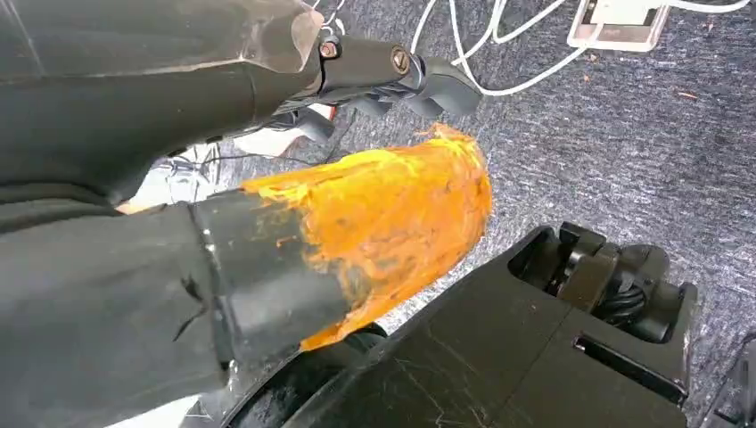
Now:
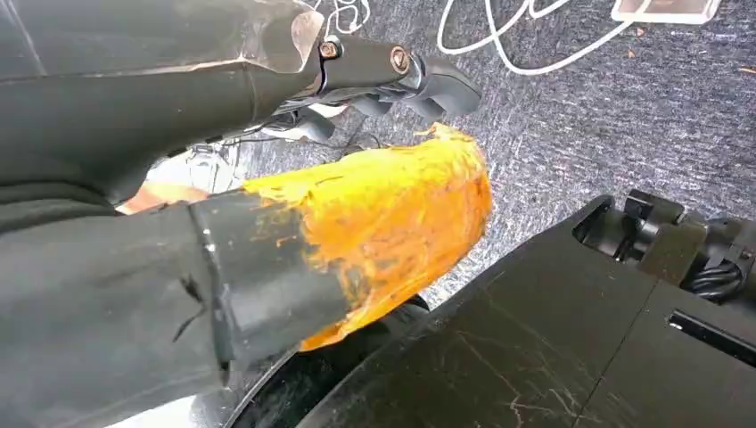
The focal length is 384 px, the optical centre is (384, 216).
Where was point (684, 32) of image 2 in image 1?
[631, 59]
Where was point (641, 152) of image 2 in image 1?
[598, 168]
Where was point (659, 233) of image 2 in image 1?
[578, 263]
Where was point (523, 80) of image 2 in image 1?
[490, 101]
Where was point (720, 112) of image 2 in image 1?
[665, 132]
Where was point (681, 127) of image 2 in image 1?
[632, 145]
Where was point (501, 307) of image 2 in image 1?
[437, 337]
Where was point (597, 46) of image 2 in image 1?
[556, 70]
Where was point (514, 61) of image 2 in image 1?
[481, 82]
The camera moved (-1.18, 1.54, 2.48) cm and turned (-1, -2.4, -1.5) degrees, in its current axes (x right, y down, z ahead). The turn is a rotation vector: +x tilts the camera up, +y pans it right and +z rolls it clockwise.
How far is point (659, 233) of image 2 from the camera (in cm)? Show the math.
Match in image 1: (578, 263)
Lens distortion: small
Without the rotation = (578, 263) rotated by (1, 2.4, 1.5) degrees = (597, 263)
Disparity in x = 597 - 659 = -62 px
Pixels from centre = 597 - 384 = 213 px
Depth = (focal length * move right - pixels from centre * move ahead) / disparity = (384 * (-1.18) - 213 * 2.48) / (-62) = (-453.12 - 528.24) / (-62) = -981.36 / (-62) = 15.8 cm
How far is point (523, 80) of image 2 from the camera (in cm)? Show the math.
Match in image 1: (490, 101)
Lens distortion: small
Without the rotation = (490, 101) rotated by (1, 2.4, 1.5) degrees = (511, 95)
Disparity in y = 95 - 80 = 15 px
Pixels from centre = 95 - 216 = -121 px
Depth = (focal length * move down - pixels from centre * move ahead) / disparity = (384 * 1.54 - (-121) * 2.48) / 15 = (591.36 - (-300.08)) / 15 = 891.44 / 15 = 59.4 cm
